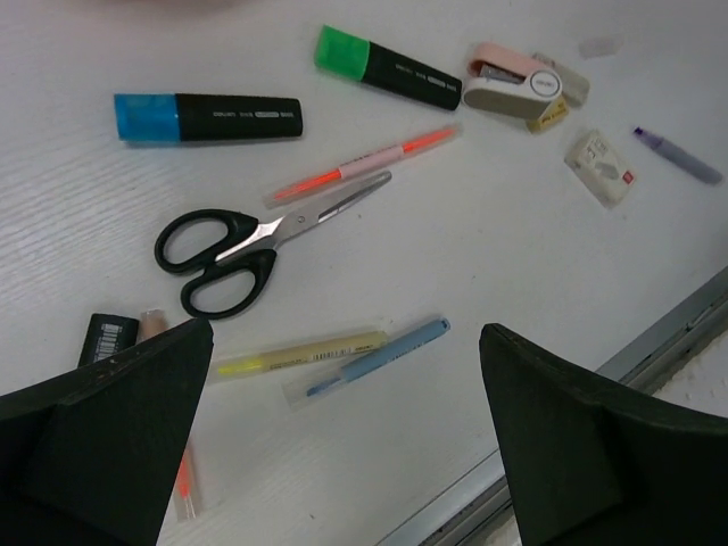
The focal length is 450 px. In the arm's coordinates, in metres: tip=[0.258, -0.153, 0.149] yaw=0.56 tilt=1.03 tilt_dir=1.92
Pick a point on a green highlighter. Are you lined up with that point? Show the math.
Green highlighter: pixel (347, 56)
Spot straight below the gripper: (279, 329)
Offset right in the picture ≈ 0.034 m
Offset up in the picture ≈ 0.173 m
Picture right, in the arm's axes = (cos(yaw), sin(yaw)) = (cos(0.56), sin(0.56)) = (0.847, 0.531)
Picture up, in the arm's axes = (-sin(yaw), cos(yaw)) = (-0.531, 0.847)
Move = offset right * picture right + offset up * picture up = 0.034 * (0.847, 0.531) + 0.173 * (-0.531, 0.847) = (-0.063, 0.165) m
Target = tip + move = (0.258, -0.153) + (-0.063, 0.165) = (0.195, 0.012) m
Distance to move = sqrt((-0.063)^2 + 0.165^2) = 0.177 m
Lined up (within 0.02 m)? 0.177 >= 0.02, so no
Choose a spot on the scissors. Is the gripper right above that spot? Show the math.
Scissors: pixel (246, 249)
Spot straight below the gripper: (279, 329)
Offset right in the picture ≈ -0.022 m
Offset up in the picture ≈ 0.047 m
Picture right, in the arm's axes = (cos(yaw), sin(yaw)) = (cos(0.56), sin(0.56)) = (0.847, 0.531)
Picture up, in the arm's axes = (-sin(yaw), cos(yaw)) = (-0.531, 0.847)
Move = offset right * picture right + offset up * picture up = -0.022 * (0.847, 0.531) + 0.047 * (-0.531, 0.847) = (-0.044, 0.028) m
Target = tip + move = (0.258, -0.153) + (-0.044, 0.028) = (0.214, -0.125) m
Distance to move = sqrt((-0.044)^2 + 0.028^2) = 0.052 m
Lined up (within 0.02 m)? 0.052 >= 0.02, so no
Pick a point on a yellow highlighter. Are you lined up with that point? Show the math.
Yellow highlighter: pixel (233, 369)
Spot straight below the gripper: (279, 329)
Offset right in the picture ≈ -0.027 m
Offset up in the picture ≈ -0.024 m
Picture right, in the arm's axes = (cos(yaw), sin(yaw)) = (cos(0.56), sin(0.56)) = (0.847, 0.531)
Picture up, in the arm's axes = (-sin(yaw), cos(yaw)) = (-0.531, 0.847)
Move = offset right * picture right + offset up * picture up = -0.027 * (0.847, 0.531) + (-0.024) * (-0.531, 0.847) = (-0.010, -0.035) m
Target = tip + move = (0.258, -0.153) + (-0.010, -0.035) = (0.248, -0.188) m
Distance to move = sqrt((-0.010)^2 + (-0.035)^2) = 0.036 m
Lined up (within 0.02 m)? 0.036 >= 0.02, so no
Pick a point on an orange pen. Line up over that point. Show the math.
Orange pen: pixel (378, 159)
Spot straight below the gripper: (279, 329)
Offset right in the picture ≈ 0.059 m
Offset up in the picture ≈ 0.112 m
Picture right, in the arm's axes = (cos(yaw), sin(yaw)) = (cos(0.56), sin(0.56)) = (0.847, 0.531)
Picture up, in the arm's axes = (-sin(yaw), cos(yaw)) = (-0.531, 0.847)
Move = offset right * picture right + offset up * picture up = 0.059 * (0.847, 0.531) + 0.112 * (-0.531, 0.847) = (-0.009, 0.126) m
Target = tip + move = (0.258, -0.153) + (-0.009, 0.126) = (0.249, -0.027) m
Distance to move = sqrt((-0.009)^2 + 0.126^2) = 0.126 m
Already lined up (within 0.02 m)? 0.126 >= 0.02, so no
